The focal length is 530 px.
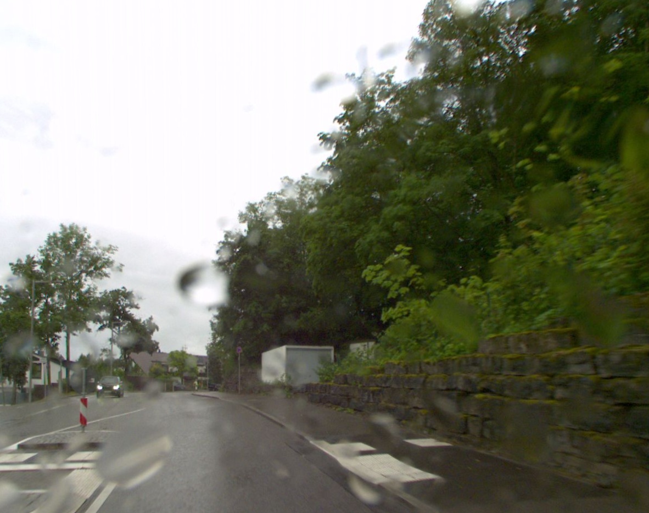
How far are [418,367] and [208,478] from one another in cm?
722

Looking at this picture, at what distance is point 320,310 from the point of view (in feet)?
116

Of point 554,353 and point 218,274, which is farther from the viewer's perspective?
point 218,274

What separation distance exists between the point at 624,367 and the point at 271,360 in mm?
28156

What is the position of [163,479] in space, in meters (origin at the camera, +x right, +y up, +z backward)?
(-2.19, -2.94, -6.60)

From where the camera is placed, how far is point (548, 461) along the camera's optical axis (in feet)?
24.4

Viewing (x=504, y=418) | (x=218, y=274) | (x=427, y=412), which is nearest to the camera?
(x=504, y=418)

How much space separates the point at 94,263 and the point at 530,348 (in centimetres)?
4463

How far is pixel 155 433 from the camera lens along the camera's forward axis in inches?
448

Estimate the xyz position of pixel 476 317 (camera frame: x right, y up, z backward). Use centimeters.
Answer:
(309, -132, -1180)

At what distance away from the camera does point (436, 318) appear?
45.0 ft

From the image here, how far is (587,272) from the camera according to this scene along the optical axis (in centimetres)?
1023

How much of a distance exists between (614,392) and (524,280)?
3816 millimetres

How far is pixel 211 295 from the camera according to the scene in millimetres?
39194

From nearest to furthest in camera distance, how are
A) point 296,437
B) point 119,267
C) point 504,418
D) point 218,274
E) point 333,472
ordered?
point 333,472 → point 504,418 → point 296,437 → point 218,274 → point 119,267

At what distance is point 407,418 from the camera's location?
40.3 feet

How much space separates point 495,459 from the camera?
7.73 metres

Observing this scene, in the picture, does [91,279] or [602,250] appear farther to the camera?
[91,279]

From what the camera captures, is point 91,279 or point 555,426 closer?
point 555,426

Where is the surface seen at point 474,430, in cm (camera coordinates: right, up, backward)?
(261, -307, -960)

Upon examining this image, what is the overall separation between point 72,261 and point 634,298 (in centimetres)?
4510

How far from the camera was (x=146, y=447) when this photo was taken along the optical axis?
9.43m

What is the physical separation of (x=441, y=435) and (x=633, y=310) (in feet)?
13.3
